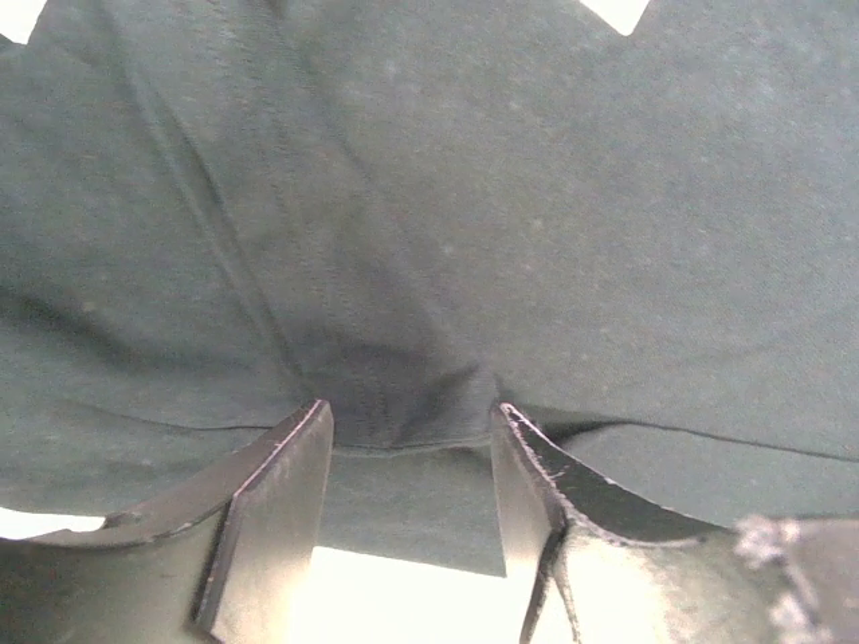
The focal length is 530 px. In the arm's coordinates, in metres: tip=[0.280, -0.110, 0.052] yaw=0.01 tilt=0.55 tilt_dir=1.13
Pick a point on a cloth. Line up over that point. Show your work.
Cloth: at (389, 211)
Going straight down, the gripper lands at: (384, 358)
Gap right in the picture ≈ 0.004 m
Gap up in the picture ≈ 0.051 m
Picture right, in the arm's axes = (cos(yaw), sin(yaw)) = (cos(0.01), sin(0.01)) = (1.000, 0.010)
Picture up, in the arm's axes = (-sin(yaw), cos(yaw)) = (-0.010, 1.000)
Move = gap right × picture right + gap up × picture up = 0.004 × (1.000, 0.010) + 0.051 × (-0.010, 1.000) = (0.003, 0.051) m
Target = tip + move = (0.280, -0.110) + (0.003, 0.051) = (0.283, -0.059) m
Distance to move = √(0.003² + 0.051²) = 0.051 m
Lined up to begin with (within 0.02 m)? 0.051 ≥ 0.02, so no
